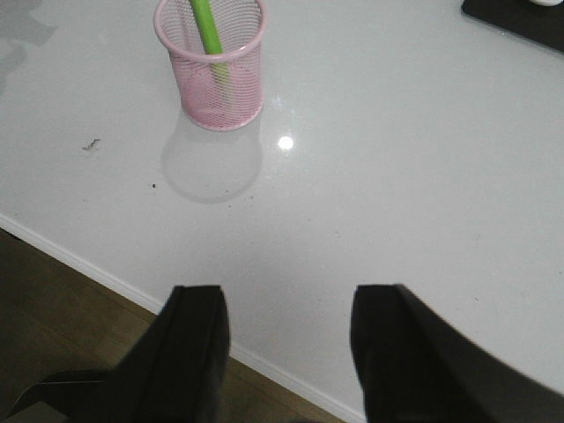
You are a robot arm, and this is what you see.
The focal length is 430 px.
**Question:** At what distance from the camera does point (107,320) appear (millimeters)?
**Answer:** about 1090 mm

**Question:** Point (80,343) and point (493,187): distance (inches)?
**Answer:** about 40 in

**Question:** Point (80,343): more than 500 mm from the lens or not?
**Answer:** yes

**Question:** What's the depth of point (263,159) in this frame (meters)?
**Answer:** about 0.41 m

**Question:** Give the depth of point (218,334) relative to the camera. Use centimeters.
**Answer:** about 10 cm

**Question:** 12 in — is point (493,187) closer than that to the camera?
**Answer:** no

